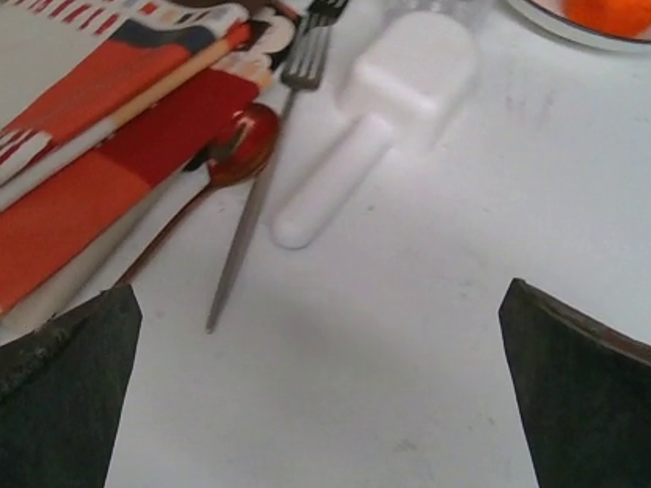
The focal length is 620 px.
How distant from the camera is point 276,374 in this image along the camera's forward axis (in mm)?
302

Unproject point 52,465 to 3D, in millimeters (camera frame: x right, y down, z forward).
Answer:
(-45, 37, 100)

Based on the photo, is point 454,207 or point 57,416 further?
point 454,207

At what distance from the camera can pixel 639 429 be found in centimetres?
9.0

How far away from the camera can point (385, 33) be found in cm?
37.3

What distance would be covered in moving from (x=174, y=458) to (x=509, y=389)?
0.545 ft

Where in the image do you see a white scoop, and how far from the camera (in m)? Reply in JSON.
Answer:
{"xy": [380, 113], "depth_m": 0.367}

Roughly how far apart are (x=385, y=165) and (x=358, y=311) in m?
0.098

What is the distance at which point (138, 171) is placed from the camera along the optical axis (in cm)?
31.5

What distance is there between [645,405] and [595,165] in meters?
0.345

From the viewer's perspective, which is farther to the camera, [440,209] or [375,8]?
[375,8]

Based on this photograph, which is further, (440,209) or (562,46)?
(562,46)

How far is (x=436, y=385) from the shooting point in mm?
312

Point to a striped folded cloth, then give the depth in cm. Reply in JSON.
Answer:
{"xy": [11, 168], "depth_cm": 28.5}

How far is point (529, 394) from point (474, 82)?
29.6 cm

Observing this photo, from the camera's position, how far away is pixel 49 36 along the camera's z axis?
0.362 metres

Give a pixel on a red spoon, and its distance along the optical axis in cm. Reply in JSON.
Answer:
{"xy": [243, 145], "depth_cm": 34.4}

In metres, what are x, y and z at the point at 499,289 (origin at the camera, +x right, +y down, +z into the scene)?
(0.094, 0.025, 0.345)

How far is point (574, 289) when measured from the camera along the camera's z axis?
1.158 feet

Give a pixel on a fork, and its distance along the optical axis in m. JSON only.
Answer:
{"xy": [308, 58], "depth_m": 0.402}

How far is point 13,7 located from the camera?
14.78 inches
